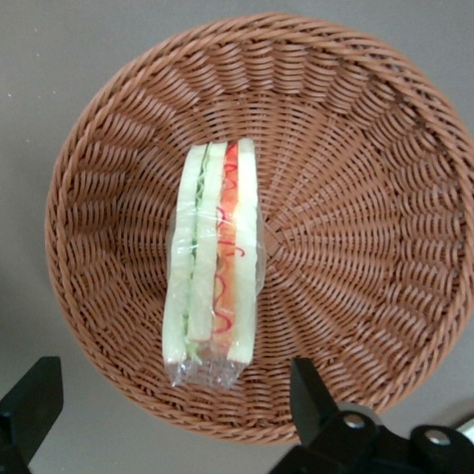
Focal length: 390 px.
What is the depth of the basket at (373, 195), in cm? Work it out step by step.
True size ≈ 26.1 cm
Opposite edges: (197, 28), (317, 366)
Apparent size = √((317 − 197)² + (366 − 28)²) = 359 px
Depth = focal length × true size / apparent size = 390 × 26.1 / 359 = 28.4 cm
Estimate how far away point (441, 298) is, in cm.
26.4
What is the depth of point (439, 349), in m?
0.264
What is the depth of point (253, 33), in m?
0.233
